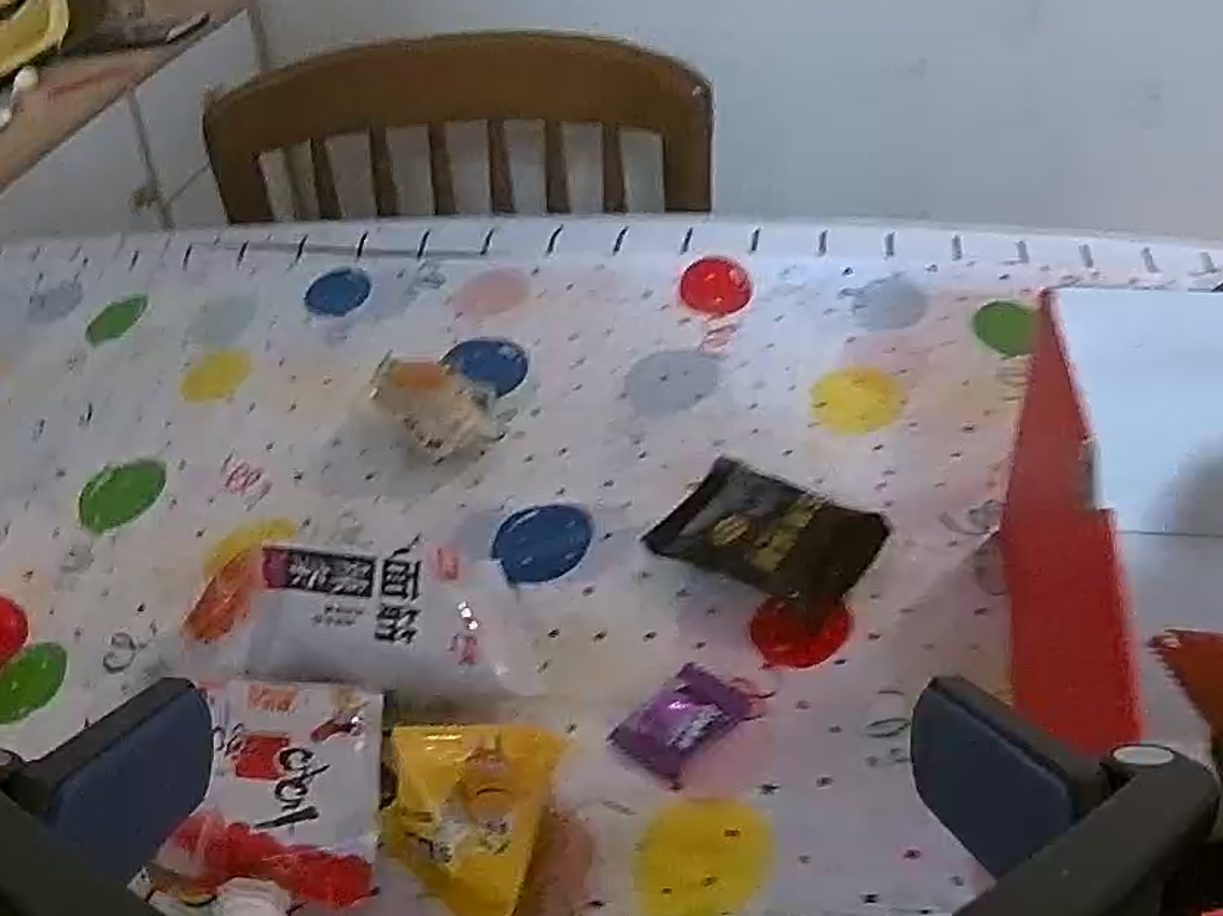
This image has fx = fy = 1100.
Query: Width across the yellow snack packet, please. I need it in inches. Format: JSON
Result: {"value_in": 1.9}
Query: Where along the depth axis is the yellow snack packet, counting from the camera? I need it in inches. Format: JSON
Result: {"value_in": 11.8}
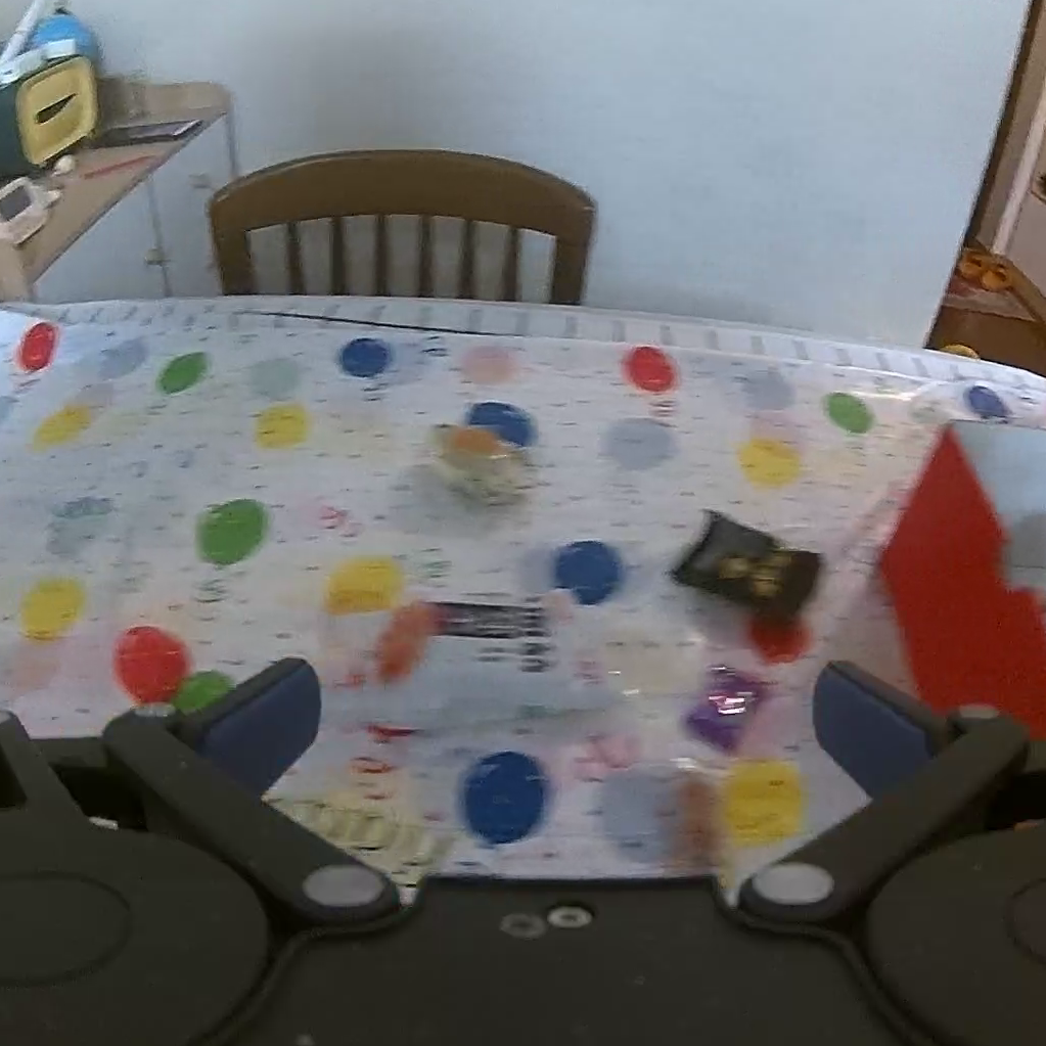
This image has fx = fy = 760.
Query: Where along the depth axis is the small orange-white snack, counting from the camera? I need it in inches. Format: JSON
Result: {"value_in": 16.9}
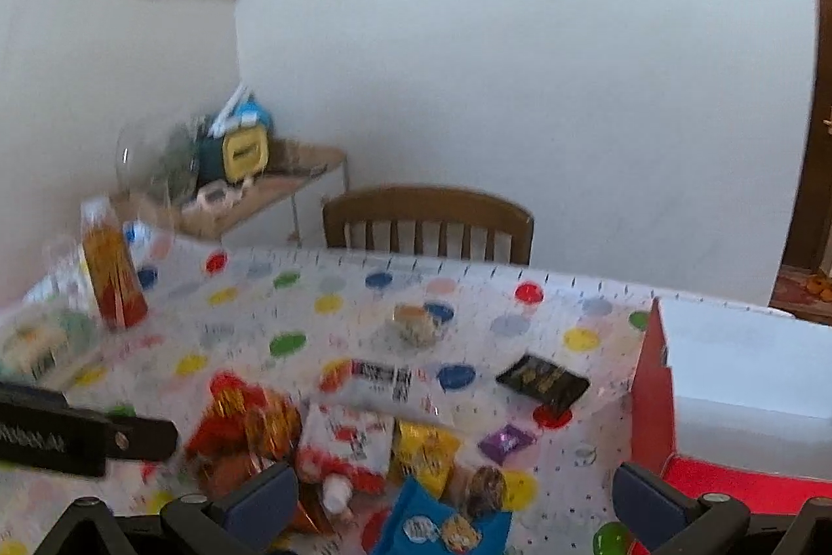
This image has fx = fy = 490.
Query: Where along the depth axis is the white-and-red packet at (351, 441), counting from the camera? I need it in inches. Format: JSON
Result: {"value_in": 14.6}
